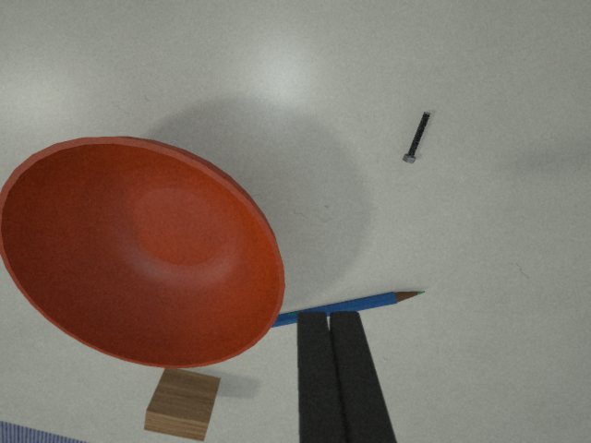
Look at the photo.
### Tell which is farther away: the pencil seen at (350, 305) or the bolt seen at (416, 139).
The pencil, I'd say.

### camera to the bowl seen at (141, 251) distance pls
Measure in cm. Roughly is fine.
It's 22 cm away.

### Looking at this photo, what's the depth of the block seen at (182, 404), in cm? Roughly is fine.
It's roughly 27 cm from the lens.

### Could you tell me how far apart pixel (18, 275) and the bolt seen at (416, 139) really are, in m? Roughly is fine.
Approximately 0.23 m.

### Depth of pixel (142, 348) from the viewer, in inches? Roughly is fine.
Somewhere near 8 in.

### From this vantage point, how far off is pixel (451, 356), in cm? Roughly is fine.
It's roughly 27 cm from the lens.

